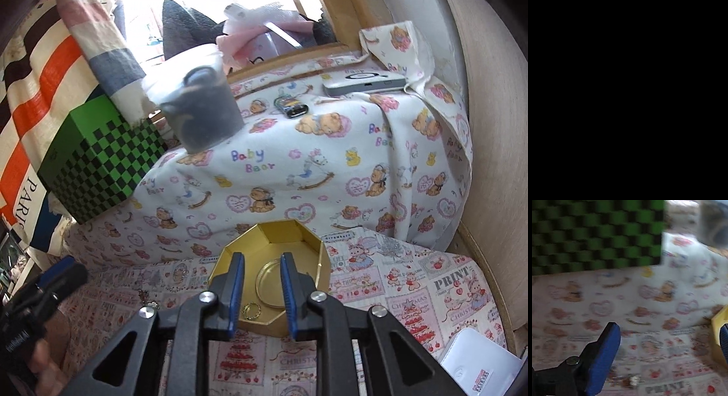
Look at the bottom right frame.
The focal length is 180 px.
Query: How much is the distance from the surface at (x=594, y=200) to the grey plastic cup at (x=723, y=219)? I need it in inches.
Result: 6.7 in
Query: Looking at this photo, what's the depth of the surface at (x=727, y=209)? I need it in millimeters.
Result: 188 mm
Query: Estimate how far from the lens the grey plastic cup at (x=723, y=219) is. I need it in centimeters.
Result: 19.9 cm
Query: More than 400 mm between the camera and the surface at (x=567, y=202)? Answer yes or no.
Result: No
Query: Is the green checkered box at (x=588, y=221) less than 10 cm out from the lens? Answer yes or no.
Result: No
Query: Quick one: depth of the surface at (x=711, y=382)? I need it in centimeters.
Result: 21.5 cm
